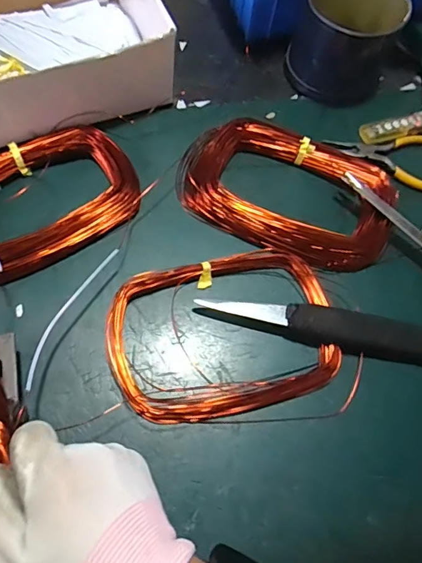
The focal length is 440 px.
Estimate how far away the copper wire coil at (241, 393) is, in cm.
35.2
